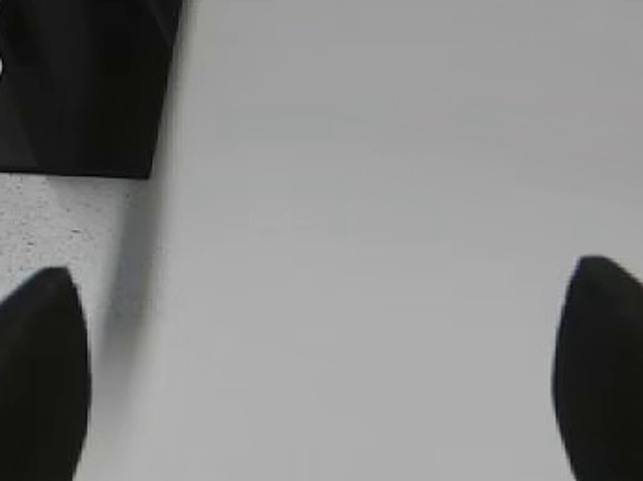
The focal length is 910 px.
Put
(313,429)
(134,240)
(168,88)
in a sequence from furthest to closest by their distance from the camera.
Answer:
(168,88) > (134,240) > (313,429)

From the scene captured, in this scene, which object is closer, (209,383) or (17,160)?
(209,383)

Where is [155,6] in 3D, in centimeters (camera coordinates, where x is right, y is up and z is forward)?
(-8.6, 12.0, 46.1)

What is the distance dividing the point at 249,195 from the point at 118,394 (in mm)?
103

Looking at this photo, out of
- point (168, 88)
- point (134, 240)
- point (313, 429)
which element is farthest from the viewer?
point (168, 88)

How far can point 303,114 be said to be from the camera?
43.3 cm

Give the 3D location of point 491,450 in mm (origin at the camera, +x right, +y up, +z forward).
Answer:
(64, -78, 353)

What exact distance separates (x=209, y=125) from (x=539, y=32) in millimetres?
179

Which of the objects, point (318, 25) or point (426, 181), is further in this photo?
point (318, 25)

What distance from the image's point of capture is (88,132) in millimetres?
412

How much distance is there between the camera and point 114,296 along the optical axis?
1.249 feet

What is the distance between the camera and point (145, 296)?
381 mm

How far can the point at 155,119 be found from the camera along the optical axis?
42.4cm

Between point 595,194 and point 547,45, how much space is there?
9.2 centimetres

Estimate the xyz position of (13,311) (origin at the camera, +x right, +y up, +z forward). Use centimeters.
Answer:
(-3.4, -0.8, 10.3)

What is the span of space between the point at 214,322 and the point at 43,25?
0.134 metres

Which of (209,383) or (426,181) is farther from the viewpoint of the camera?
(426,181)

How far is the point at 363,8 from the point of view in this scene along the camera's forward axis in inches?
18.52

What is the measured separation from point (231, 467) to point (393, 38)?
0.229 m

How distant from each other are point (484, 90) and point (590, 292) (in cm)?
34.8

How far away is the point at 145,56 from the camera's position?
0.442 meters

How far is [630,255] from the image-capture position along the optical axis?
399mm

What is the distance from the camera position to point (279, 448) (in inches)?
13.83
